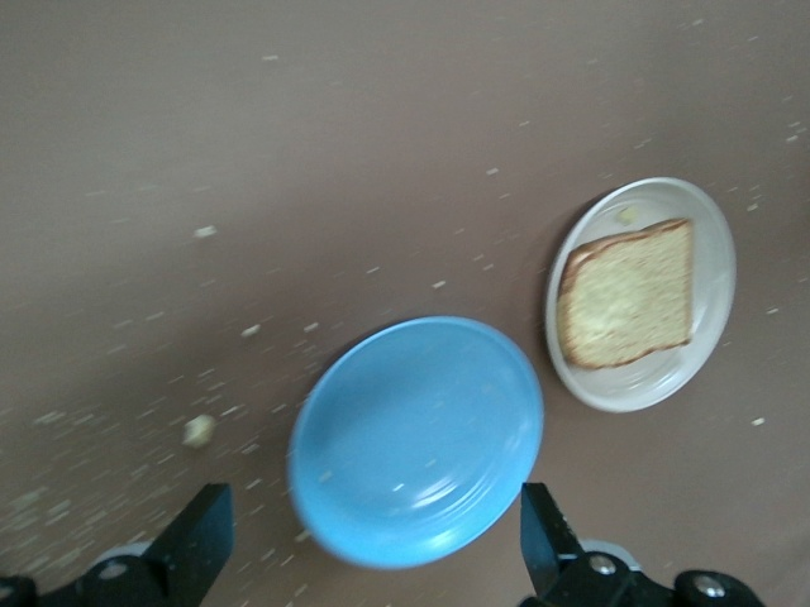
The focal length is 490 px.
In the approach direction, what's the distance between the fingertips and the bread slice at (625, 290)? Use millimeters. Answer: Approximately 245 millimeters.
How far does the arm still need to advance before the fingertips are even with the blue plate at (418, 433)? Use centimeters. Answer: Looks like 21.3 centimeters.
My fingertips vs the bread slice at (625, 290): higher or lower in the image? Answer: In the image, the fingertips appear lower than the bread slice at (625, 290).
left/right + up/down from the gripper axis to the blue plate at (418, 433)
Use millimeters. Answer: Shift 17 millimeters right and 53 millimeters down.
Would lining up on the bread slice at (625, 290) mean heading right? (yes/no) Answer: Yes.
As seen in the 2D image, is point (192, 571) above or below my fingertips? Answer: In the 2D image, point (192, 571) is below the fingertips.
